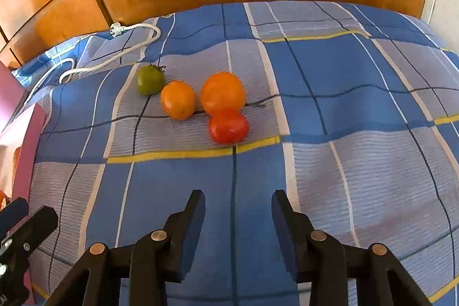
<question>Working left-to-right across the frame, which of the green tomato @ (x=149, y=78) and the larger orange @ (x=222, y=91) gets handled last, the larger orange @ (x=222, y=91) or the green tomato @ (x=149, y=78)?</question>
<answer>the larger orange</answer>
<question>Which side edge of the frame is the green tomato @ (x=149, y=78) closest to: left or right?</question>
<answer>left</answer>
